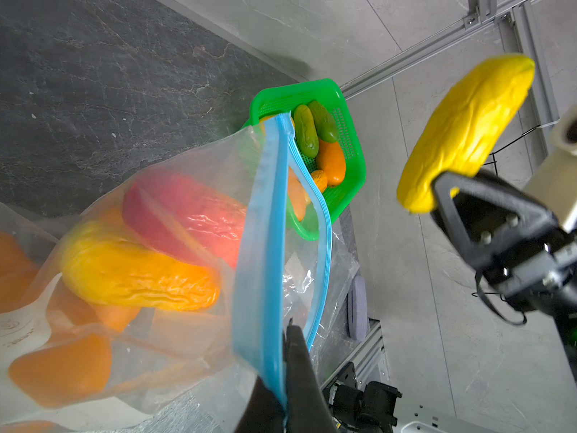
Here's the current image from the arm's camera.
Q1. At what distance from the camera does pixel (x=326, y=335) appear?
A1. About 58.3cm.

Q2. Depth to pixel (x=215, y=57), please.
A2. About 45.3cm.

Q3. What distance is pixel (x=408, y=27) from the camera at?
A3. About 59.5cm.

Q4. Can you tell if pixel (x=516, y=420) is more than 100cm away from the camera? Write 1 for yes and 0 for no.
A4. 0

Q5. Pixel (x=370, y=68) closer than 200cm to the lens? Write 1 for yes and 0 for no.
A5. 1

